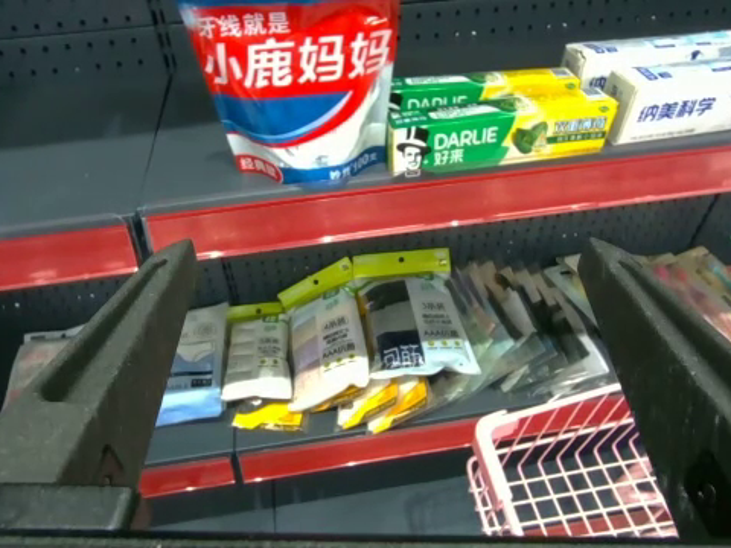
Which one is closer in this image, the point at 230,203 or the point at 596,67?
the point at 230,203

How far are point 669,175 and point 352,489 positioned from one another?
0.826 metres

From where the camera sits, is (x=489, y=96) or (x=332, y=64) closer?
(x=332, y=64)

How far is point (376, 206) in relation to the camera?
411mm

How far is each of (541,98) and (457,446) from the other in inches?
20.31

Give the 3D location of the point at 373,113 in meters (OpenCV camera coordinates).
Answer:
(0.005, -0.124, 0.388)

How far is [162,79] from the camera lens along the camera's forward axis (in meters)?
0.595

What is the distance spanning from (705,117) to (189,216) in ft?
1.482

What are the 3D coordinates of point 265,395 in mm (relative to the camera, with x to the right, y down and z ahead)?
(-144, 174, 715)

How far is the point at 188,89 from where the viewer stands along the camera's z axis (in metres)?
0.576

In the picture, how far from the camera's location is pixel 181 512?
3.219 feet

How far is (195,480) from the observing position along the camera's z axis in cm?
69.0

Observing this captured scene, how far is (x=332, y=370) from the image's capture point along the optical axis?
0.703 m

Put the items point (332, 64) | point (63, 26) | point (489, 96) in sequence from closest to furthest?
1. point (332, 64)
2. point (489, 96)
3. point (63, 26)

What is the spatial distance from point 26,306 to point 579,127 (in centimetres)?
81.7

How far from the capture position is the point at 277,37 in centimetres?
33.9

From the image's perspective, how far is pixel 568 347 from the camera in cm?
80.2

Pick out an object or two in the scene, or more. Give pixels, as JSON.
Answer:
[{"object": "pink wire cart", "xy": [577, 472]}]
